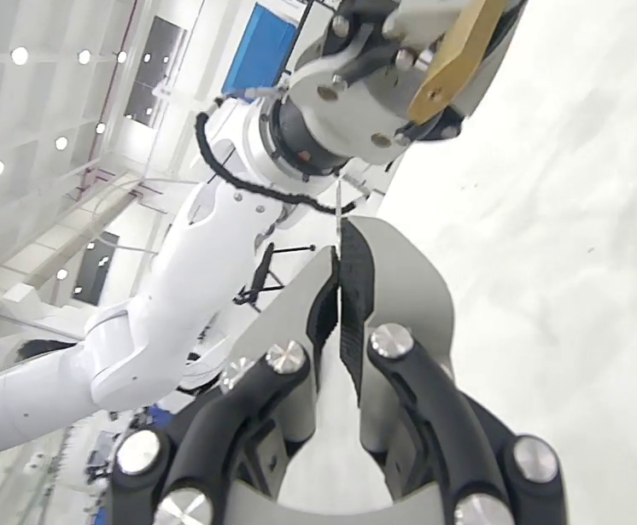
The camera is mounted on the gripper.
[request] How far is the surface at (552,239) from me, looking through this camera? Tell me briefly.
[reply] Looks like 29.7 cm.
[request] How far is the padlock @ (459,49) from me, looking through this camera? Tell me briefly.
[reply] Looks like 13.4 cm.
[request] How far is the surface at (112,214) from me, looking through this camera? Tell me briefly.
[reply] Looks like 624.6 cm.
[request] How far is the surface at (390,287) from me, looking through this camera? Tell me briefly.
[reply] Looks like 10.0 cm.
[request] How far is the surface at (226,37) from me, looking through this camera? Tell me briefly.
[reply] Looks like 587.0 cm.
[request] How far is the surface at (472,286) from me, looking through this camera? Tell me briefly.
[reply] Looks like 36.8 cm.
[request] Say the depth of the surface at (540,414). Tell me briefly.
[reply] 26.2 cm from the camera.
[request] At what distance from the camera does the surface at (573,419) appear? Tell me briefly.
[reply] About 23.9 cm.
